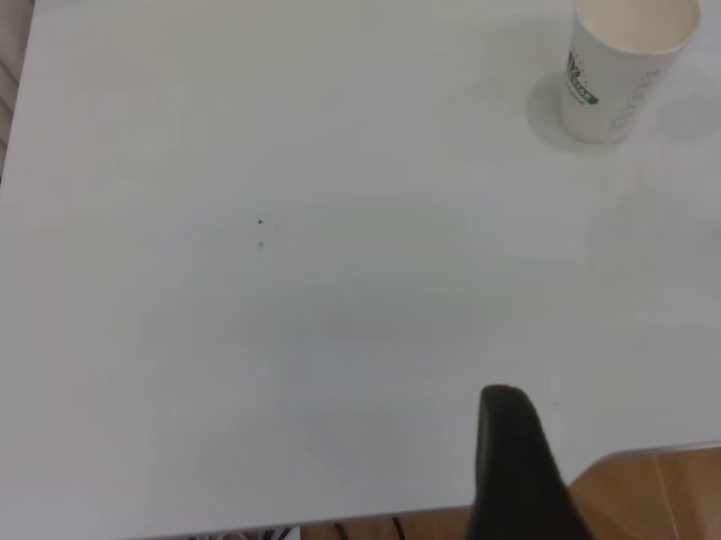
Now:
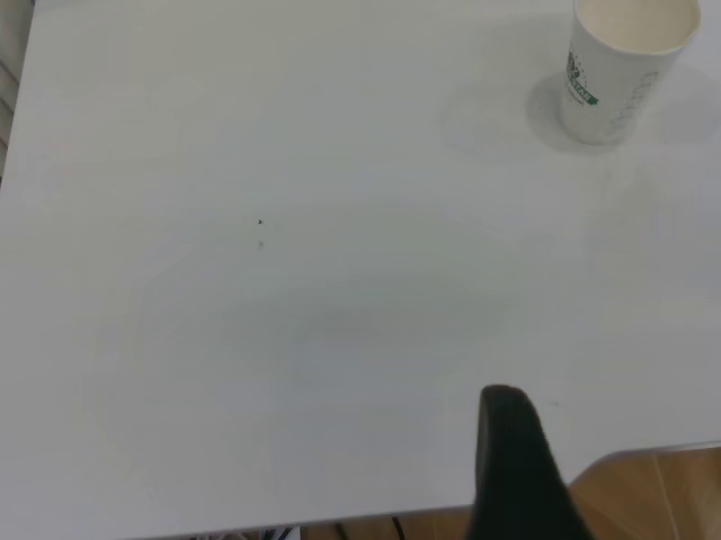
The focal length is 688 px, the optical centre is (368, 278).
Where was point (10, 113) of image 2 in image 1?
[10, 112]
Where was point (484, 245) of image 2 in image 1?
[485, 245]
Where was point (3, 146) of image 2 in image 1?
[3, 147]
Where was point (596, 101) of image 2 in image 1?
[596, 101]
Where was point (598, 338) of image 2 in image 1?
[599, 338]
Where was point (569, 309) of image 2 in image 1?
[569, 310]
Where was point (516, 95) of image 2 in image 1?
[516, 94]
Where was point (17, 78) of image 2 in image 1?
[16, 78]
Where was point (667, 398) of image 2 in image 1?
[667, 399]
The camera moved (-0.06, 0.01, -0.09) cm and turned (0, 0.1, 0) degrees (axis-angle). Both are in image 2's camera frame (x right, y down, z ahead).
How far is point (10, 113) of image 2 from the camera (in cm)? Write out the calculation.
Match in image 1: (10, 112)
Lens distortion: small
Without the rotation = (10, 112) rotated by (0, -0.1, 0) degrees = (8, 112)
Parallax in x = 8 - 10 = -2 px, too small to triangulate
Estimated depth ~ 62.8 cm
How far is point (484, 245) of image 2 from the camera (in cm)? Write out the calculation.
Match in image 1: (485, 245)
Lens distortion: small
Without the rotation = (485, 245) rotated by (0, -0.1, 0) degrees = (484, 245)
Parallax in x = 484 - 484 = 0 px, too small to triangulate
Estimated depth ~ 53.1 cm
